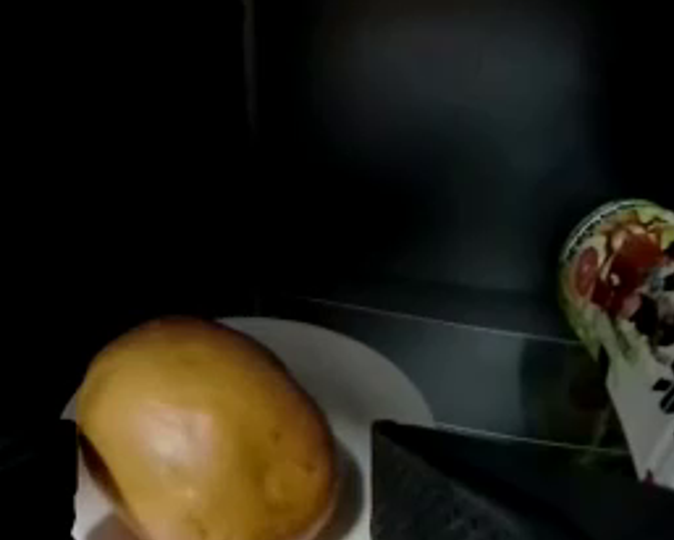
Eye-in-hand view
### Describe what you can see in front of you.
A shiny, golden-brown rounded item sits on a pale round plate at the lower left. On the right is a container with a colorful red, green and white printed design, partly cut off by the edge of the view. The surroundings are very dark, with what look like dark gripper parts along the bottom.

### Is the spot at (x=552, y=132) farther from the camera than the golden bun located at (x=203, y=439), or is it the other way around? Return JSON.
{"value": "spot at (x=552, y=132)"}

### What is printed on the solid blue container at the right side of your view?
The container on the right isn't solid blue; it has a printed design in red, green and white.

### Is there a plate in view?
Yes, there is a pale round plate in view.

